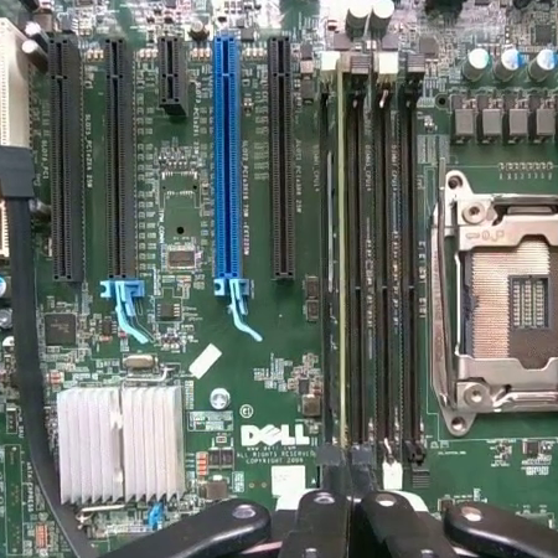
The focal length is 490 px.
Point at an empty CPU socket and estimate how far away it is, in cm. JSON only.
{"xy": [528, 301], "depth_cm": 18.8}
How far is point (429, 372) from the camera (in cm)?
18.8
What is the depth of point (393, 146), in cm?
18.7
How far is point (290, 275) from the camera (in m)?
0.18
